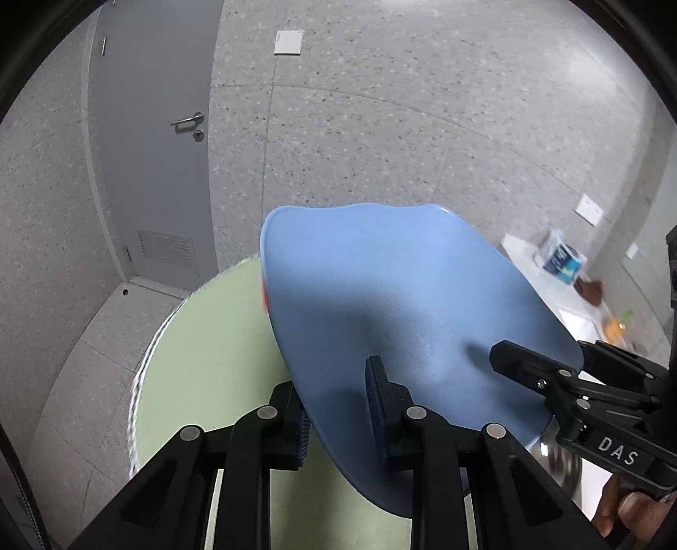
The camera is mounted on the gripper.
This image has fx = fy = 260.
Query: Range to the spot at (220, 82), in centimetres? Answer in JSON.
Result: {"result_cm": 56.6}
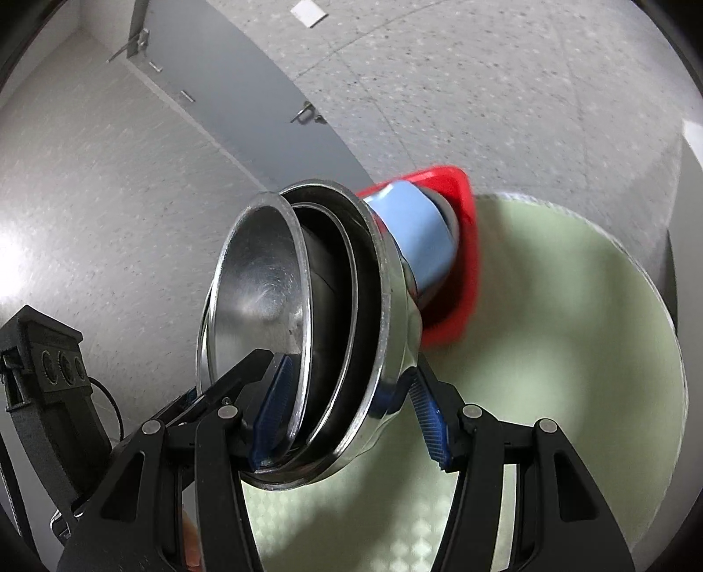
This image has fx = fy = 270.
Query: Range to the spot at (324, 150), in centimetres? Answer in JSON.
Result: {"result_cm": 112.3}
